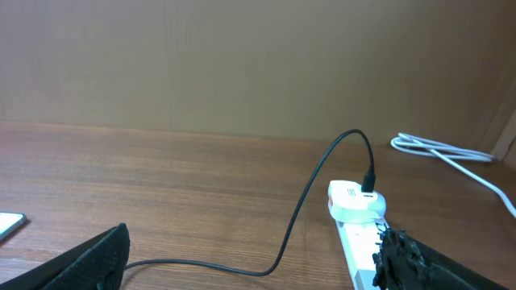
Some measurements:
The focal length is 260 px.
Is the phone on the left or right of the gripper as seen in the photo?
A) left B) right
A) left
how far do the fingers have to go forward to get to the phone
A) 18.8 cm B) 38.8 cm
A) 18.8 cm
